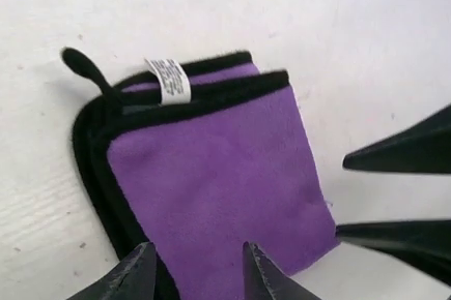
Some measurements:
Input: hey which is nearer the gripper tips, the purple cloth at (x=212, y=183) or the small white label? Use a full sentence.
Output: Between the purple cloth at (x=212, y=183) and the small white label, my fingertips are closest to the purple cloth.
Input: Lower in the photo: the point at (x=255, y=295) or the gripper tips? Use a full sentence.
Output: In the photo, the point at (x=255, y=295) appears lower than the gripper tips.
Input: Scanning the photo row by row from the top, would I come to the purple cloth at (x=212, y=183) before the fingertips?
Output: Yes.
